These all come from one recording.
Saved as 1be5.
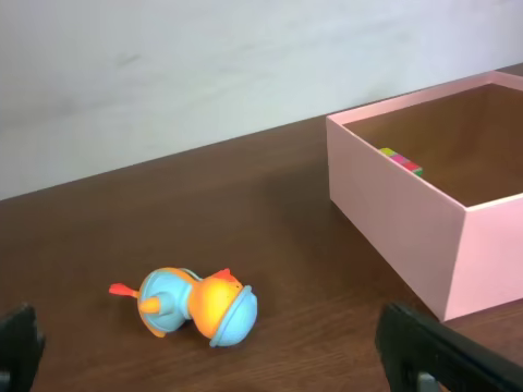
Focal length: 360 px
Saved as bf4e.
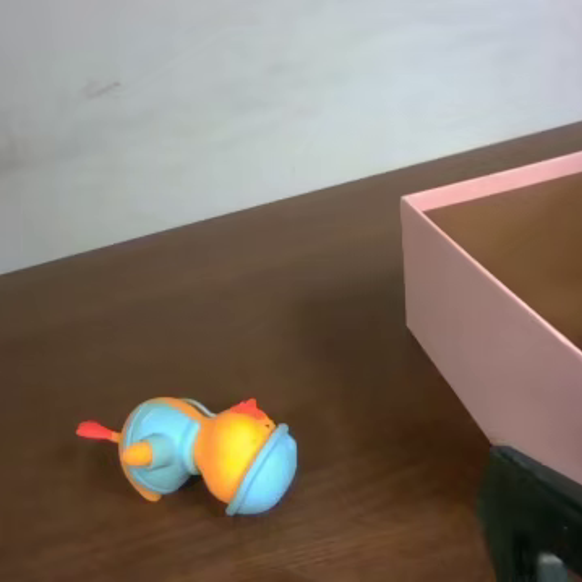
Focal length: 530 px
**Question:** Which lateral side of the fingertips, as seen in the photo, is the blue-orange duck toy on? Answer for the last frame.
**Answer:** Left.

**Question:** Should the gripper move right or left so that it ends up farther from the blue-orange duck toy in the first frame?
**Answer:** Right.

